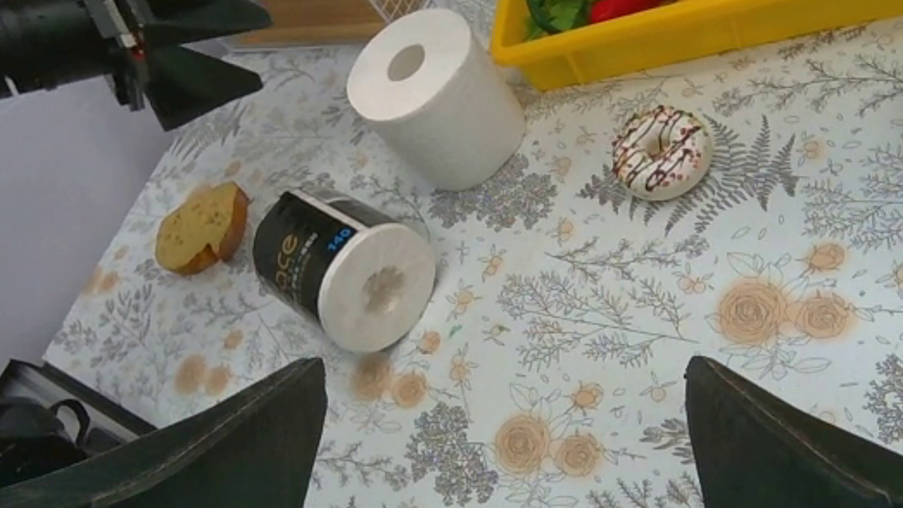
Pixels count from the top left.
Q: If this photo were mirrored side-to-side, on which side of centre would the white donut be: right or left?
A: left
Q: After spinning the image a full circle, would the white donut lie right or left of centre?
A: right
